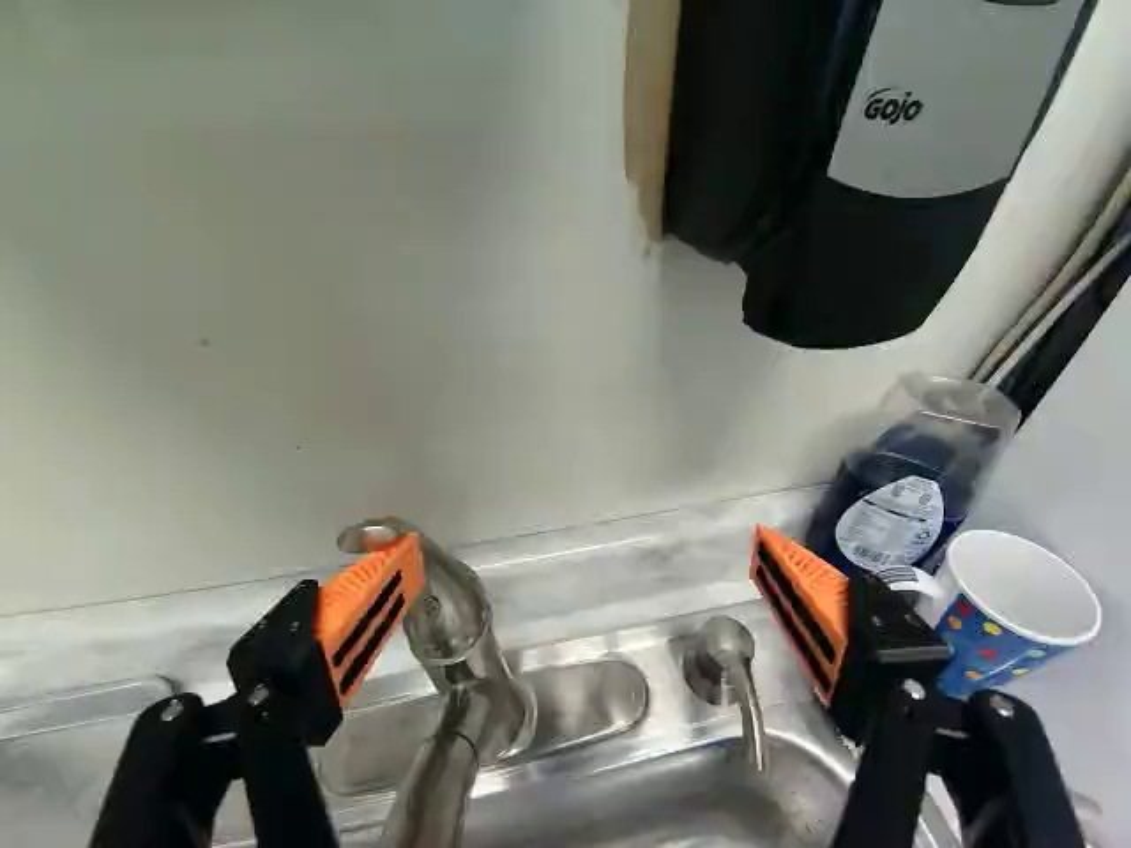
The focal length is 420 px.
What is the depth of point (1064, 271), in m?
0.286
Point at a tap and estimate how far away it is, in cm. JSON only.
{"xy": [463, 620], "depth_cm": 23.2}
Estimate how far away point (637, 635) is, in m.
0.400
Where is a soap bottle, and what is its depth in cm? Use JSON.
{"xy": [888, 500], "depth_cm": 31.7}
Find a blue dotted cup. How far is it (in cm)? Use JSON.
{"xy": [990, 658], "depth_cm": 27.6}
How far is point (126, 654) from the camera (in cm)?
32.4
